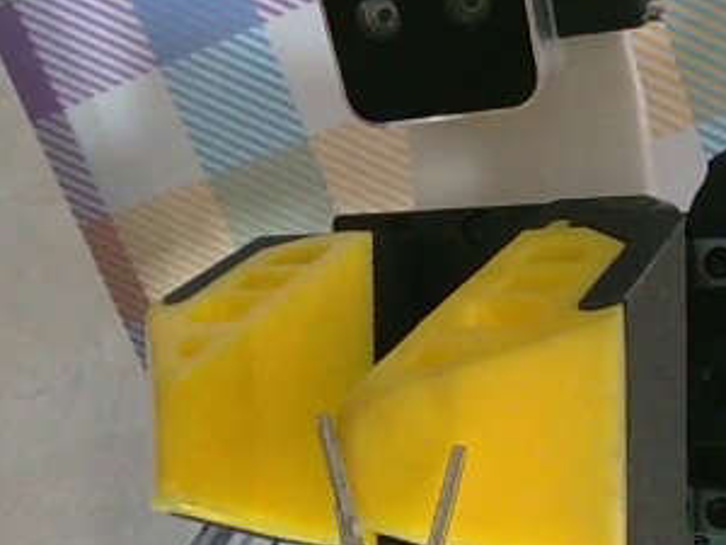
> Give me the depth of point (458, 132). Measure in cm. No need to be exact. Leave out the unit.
20
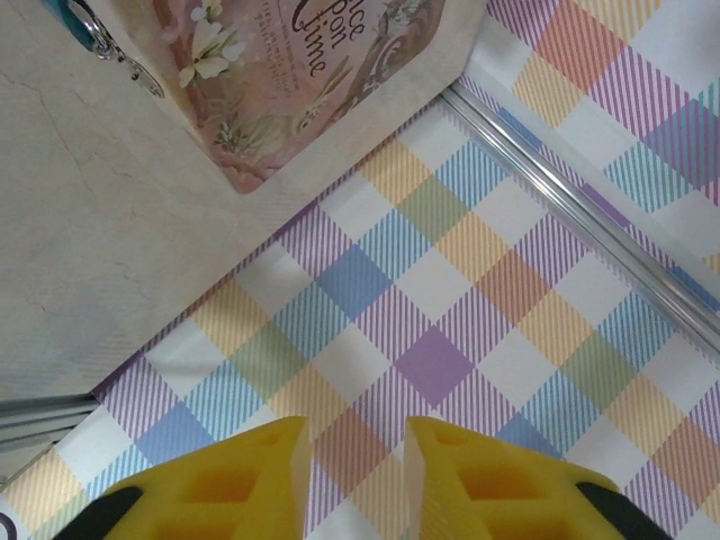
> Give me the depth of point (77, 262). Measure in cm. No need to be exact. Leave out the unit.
35
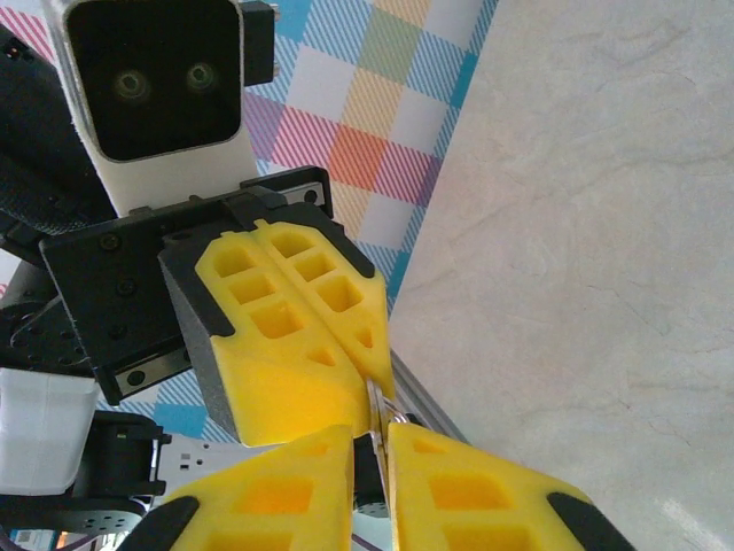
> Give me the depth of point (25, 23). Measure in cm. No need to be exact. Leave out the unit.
54
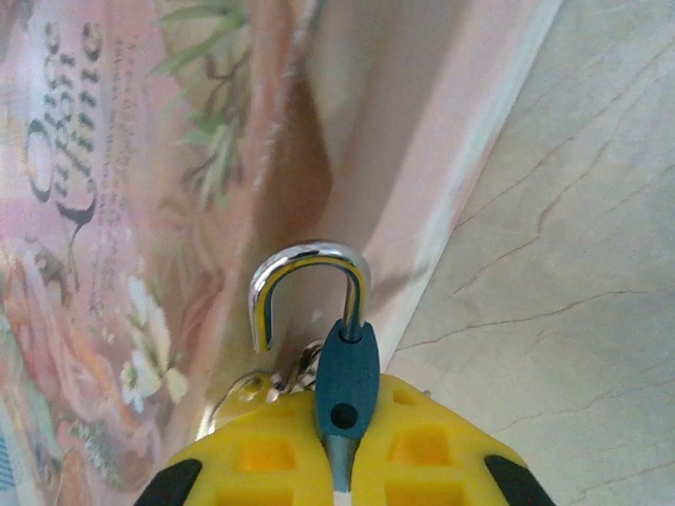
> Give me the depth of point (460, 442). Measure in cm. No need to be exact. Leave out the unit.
7
